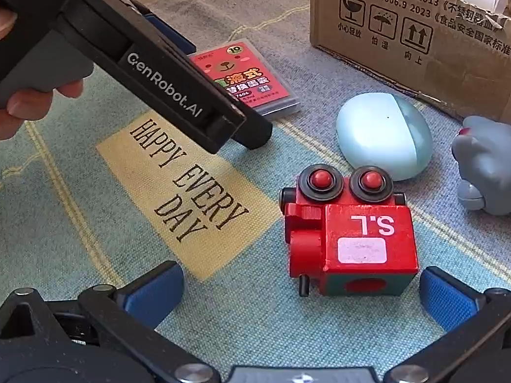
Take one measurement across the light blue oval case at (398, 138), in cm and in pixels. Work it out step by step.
Real size ≈ 5.4 cm
Edges: (336, 119), (433, 150)
Size in the image = √((433 - 336)² + (150 - 119)²) = 102 px
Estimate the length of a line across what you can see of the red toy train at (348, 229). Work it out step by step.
Real size ≈ 4.9 cm
Edges: (341, 176), (357, 295)
Size in the image = √((357 - 341)² + (295 - 176)²) = 120 px
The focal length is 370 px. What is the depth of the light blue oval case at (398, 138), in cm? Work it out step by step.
Depth = focal length · real size / size in the image = 370 · 5.4 / 102 = 19.6 cm
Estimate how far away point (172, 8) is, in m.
0.314
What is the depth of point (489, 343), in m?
0.067
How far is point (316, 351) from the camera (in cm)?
13.5
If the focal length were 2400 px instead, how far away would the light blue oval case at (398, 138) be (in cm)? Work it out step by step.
Depth = focal length · real size / size in the image = 2400 · 5.4 / 102 = 127.1 cm
